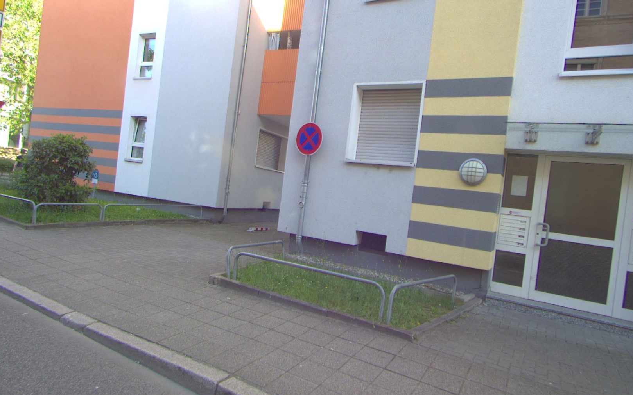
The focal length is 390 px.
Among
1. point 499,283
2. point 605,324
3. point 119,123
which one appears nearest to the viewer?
point 605,324

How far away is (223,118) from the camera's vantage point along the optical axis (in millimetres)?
11791

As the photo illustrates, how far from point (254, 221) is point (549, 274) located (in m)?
10.1

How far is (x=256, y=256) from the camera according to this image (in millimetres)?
7607

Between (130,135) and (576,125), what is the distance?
1311cm

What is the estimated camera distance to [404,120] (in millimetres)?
6791

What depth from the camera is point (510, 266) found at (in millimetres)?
5956

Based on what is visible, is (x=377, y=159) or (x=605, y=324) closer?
(x=605, y=324)

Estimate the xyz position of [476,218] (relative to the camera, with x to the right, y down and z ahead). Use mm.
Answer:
(2407, 305, 5858)

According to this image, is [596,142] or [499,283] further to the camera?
[499,283]

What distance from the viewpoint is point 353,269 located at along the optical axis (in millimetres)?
6728

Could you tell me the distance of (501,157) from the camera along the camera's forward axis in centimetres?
570

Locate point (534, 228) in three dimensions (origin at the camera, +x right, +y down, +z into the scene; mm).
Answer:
(3283, 453, 5852)

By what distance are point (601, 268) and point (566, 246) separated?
49 centimetres

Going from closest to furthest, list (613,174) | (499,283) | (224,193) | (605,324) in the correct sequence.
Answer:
(605,324) < (499,283) < (613,174) < (224,193)

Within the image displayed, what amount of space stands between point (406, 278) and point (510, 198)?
2.01 m

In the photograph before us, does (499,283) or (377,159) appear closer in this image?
(499,283)

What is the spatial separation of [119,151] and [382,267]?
11057mm

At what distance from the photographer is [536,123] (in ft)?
18.3

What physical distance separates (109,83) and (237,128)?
18.2 ft

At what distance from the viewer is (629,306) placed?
5347 millimetres

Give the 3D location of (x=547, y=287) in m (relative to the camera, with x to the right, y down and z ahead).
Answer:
(3.37, 1.26, 5.66)

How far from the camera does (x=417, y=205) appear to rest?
20.6ft
